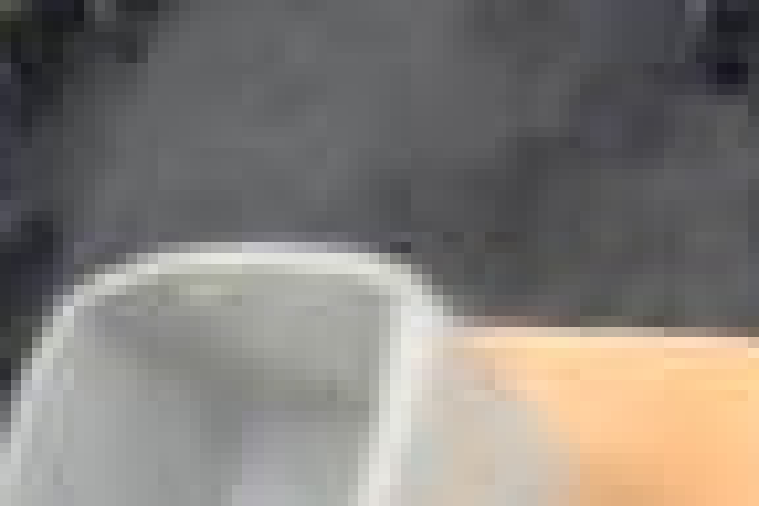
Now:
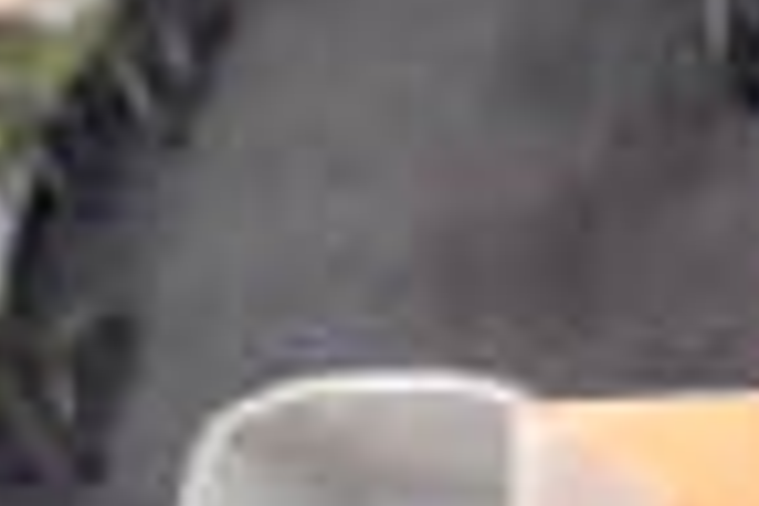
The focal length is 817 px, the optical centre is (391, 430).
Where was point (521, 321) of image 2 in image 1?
[455, 277]
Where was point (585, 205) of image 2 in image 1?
[535, 162]
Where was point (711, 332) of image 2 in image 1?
[647, 306]
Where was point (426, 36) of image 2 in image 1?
out of view
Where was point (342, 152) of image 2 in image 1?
[295, 79]
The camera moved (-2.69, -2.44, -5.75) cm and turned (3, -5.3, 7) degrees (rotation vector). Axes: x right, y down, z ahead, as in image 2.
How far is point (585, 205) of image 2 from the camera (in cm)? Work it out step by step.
In image 1: (535, 162)
Lens distortion: too large to triangulate
Depth ≈ 148.6 cm
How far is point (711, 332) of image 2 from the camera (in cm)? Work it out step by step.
In image 1: (647, 306)
Lens distortion: too large to triangulate
Depth ≈ 126.2 cm
